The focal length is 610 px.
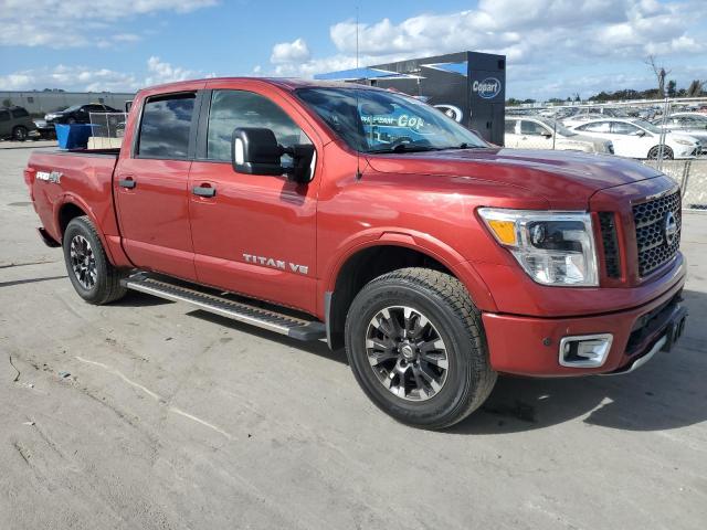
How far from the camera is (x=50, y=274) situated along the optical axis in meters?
6.88

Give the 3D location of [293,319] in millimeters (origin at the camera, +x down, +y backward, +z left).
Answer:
(359, -4000, 395)

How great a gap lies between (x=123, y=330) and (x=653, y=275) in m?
3.91

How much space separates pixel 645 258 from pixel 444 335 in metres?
1.11

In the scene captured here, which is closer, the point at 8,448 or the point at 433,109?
the point at 8,448

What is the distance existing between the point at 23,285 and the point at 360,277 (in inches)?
174

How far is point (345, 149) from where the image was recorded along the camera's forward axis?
353 cm

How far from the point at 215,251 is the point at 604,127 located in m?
16.8

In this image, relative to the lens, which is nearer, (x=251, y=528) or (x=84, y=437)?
(x=251, y=528)

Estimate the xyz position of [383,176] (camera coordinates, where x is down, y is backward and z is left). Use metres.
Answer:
(-0.48, -3.32, -0.17)

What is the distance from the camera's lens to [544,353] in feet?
9.44

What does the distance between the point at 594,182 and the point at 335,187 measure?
54.3 inches

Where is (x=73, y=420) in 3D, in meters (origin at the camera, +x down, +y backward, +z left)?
(0.89, -3.48, 1.60)

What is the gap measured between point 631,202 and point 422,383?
140 centimetres

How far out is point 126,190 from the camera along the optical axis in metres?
4.83

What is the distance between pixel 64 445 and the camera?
10.6ft

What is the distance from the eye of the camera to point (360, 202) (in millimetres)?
3334

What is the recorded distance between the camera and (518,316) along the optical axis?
2.86 meters

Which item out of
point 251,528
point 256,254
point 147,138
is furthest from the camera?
point 147,138

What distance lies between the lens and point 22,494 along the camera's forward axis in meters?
2.80

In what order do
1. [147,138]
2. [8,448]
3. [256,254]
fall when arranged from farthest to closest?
1. [147,138]
2. [256,254]
3. [8,448]

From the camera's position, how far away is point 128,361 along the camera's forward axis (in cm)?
433

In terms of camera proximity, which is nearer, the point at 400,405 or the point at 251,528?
the point at 251,528
